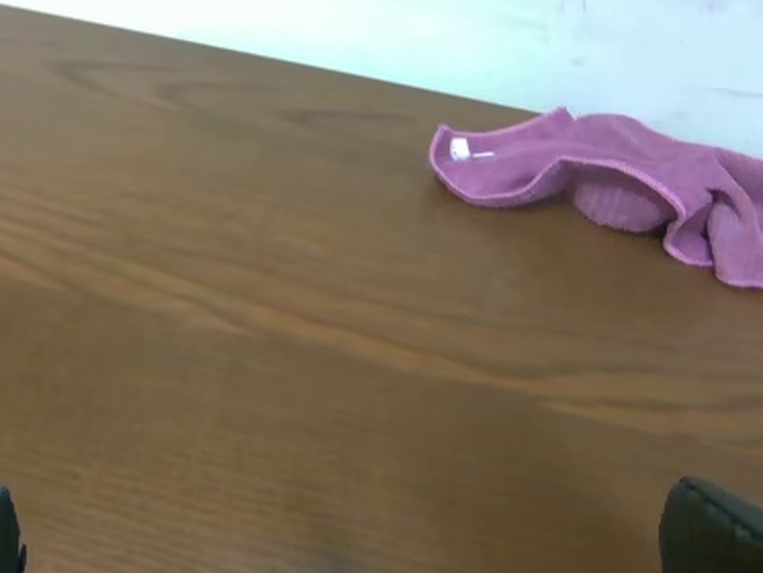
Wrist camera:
Q1. Along the tool's pointing axis, how far past the tip is the purple cloth located at (647, 181)?
A1. Approx. 32.1 cm.

Q2. With respect to the gripper, is the purple cloth located at (647, 181) located on the left or on the right?
A2. My answer: right.

